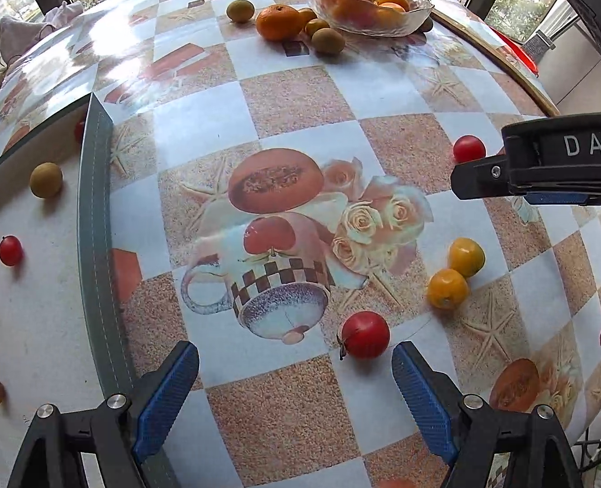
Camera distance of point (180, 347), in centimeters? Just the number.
9.9

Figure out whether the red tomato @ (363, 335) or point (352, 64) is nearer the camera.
red tomato @ (363, 335)

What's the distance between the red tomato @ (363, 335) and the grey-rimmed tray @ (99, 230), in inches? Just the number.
5.8

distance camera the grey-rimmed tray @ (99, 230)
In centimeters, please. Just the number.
12.5

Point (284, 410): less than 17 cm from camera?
yes

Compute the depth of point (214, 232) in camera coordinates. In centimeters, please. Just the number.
14.3

